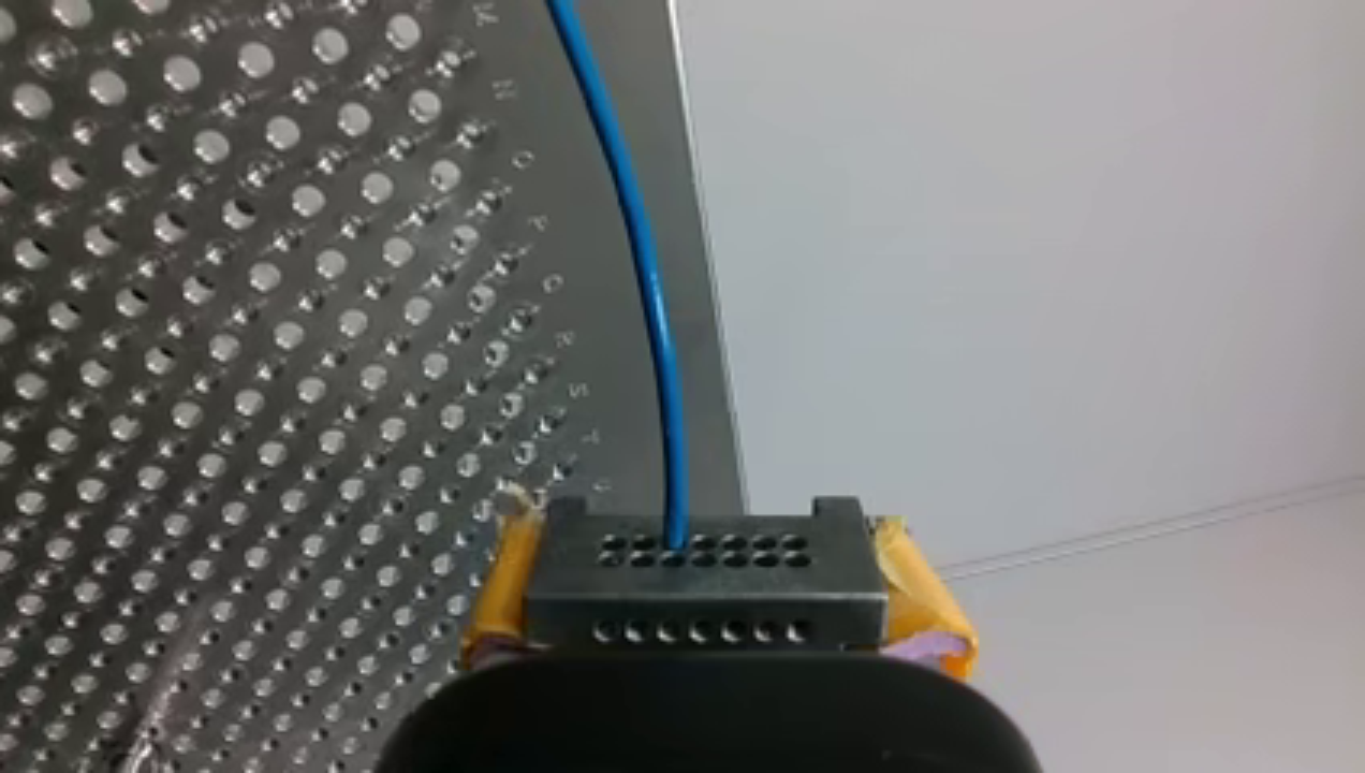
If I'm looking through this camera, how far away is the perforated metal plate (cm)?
Around 29.6 centimetres.
